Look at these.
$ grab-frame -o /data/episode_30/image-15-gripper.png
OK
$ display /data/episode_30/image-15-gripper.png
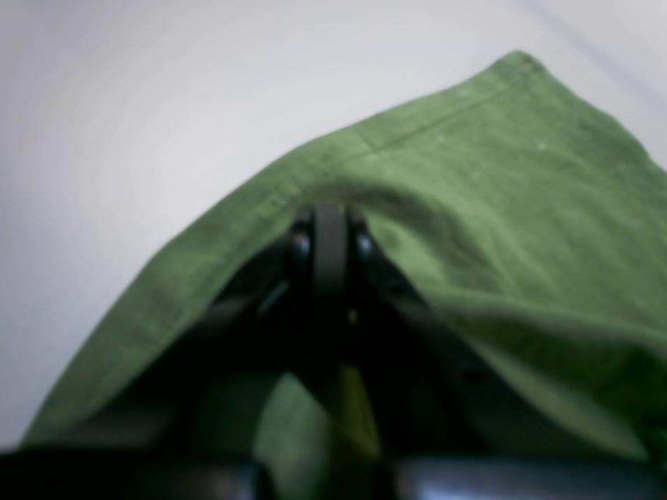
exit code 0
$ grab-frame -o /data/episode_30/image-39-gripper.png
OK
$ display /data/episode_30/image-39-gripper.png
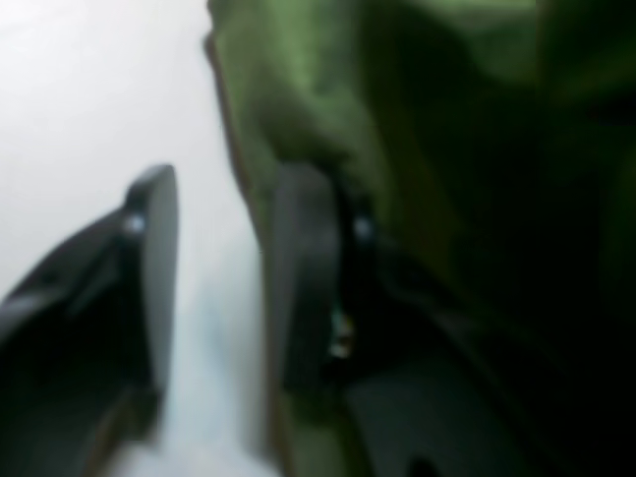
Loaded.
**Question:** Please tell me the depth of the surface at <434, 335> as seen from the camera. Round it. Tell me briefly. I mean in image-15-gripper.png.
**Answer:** 7cm or so.

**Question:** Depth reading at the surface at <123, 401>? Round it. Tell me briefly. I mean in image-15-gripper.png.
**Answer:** Around 5cm.

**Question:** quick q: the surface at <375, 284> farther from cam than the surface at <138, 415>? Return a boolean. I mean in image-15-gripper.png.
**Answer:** true

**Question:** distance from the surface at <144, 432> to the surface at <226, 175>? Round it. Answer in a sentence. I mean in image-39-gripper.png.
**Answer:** That's roughly 7cm.

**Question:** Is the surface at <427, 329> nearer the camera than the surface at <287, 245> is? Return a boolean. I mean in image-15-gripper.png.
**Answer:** true

